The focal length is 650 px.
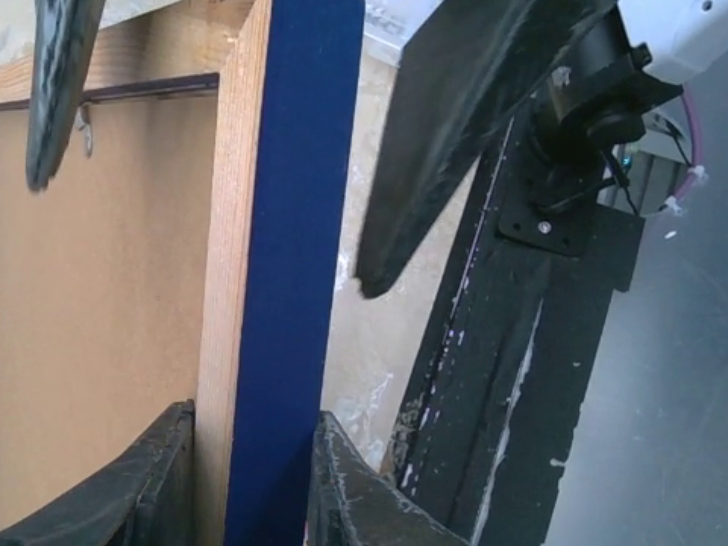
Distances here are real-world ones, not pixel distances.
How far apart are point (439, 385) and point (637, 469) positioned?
0.516 feet

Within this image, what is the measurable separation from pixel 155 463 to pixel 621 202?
52.1 cm

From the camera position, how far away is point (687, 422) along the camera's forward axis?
513 millimetres

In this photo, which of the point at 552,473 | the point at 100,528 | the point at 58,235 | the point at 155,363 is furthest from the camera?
the point at 552,473

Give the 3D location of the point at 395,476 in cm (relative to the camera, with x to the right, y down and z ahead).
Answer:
(2.2, 15.4, 48.9)

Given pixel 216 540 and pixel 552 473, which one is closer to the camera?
pixel 216 540

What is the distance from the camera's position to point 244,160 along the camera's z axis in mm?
111

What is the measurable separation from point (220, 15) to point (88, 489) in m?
0.09

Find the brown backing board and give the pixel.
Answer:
(76, 276)

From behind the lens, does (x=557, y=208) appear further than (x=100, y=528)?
Yes

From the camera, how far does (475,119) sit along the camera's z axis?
0.457ft

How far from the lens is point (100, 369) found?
7.33 inches

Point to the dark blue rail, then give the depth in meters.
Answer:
[281,246], 0.112 meters

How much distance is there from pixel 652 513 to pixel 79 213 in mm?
462

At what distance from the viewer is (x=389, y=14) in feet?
1.88

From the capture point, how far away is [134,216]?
170 mm

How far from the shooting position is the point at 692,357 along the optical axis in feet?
1.73

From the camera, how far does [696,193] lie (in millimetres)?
565

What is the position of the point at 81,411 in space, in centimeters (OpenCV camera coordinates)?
(-9.1, 4.4, 19.8)
